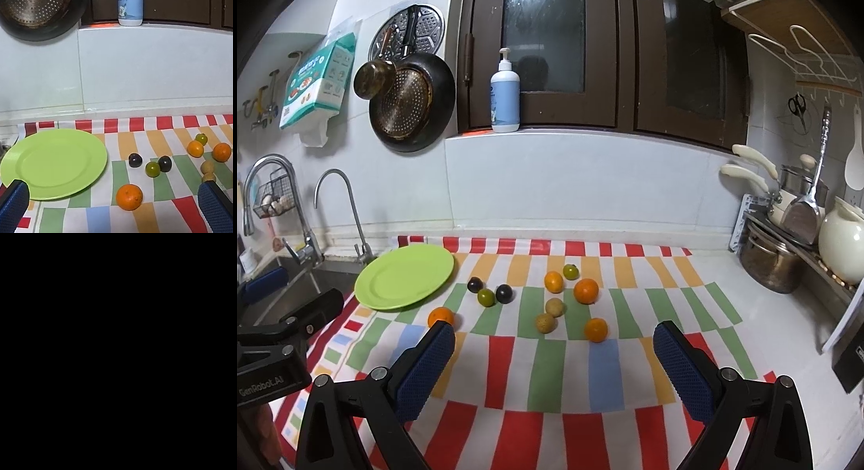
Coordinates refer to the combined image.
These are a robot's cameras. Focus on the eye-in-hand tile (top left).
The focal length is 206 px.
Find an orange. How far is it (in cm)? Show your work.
Pixel: (129, 197)
Edge pixels: (116, 194), (142, 200)
Apparent size = sqrt((142 - 116)^2 + (200 - 194)^2) = 27 px
Physical size ≈ 4.0 cm
Depth = focal length * physical size / apparent size = 206 * 4.0 / 27 = 30.5 cm
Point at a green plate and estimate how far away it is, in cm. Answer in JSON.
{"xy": [54, 162], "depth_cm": 40.2}
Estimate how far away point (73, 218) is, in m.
0.288
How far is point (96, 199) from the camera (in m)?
0.322
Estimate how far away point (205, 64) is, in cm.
49.3
